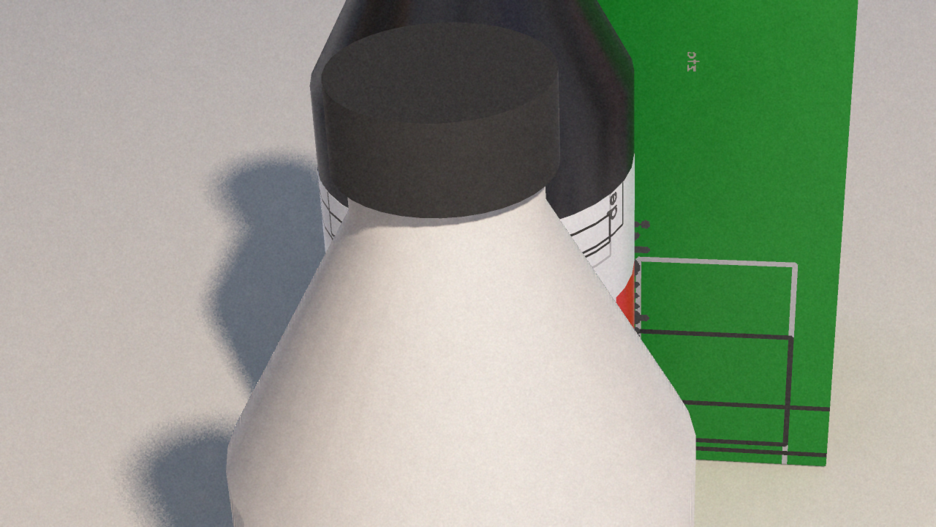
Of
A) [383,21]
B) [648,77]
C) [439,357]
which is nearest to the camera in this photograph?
[439,357]

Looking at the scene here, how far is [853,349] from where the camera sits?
51.6cm

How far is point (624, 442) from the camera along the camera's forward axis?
0.801 feet

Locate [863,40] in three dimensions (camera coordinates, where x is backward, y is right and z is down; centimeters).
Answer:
(-69.2, 14.8, -8.3)

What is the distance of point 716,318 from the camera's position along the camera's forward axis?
45.2 cm

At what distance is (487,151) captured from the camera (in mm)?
225

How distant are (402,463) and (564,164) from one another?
0.129 m

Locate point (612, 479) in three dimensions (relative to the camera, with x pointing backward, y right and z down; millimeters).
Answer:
(-242, 19, 28)

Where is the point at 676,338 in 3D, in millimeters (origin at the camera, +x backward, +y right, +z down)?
(-457, 51, 18)

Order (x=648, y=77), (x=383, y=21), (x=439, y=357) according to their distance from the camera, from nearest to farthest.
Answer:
(x=439, y=357), (x=383, y=21), (x=648, y=77)

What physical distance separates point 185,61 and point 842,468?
33.3 cm

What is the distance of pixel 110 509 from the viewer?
1.540ft

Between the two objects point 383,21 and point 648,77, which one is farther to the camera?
point 648,77

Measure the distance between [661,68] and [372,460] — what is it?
204 millimetres

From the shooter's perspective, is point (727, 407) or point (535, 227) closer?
point (535, 227)

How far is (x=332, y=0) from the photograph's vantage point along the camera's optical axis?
0.747 metres

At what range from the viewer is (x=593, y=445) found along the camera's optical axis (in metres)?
0.240

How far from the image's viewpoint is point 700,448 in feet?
1.552

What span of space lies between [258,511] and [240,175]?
381mm

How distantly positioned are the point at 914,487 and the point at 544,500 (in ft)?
0.817

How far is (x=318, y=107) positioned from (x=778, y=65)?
0.113 meters

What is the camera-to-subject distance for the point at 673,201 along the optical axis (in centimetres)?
43.8

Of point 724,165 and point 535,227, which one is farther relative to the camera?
point 724,165
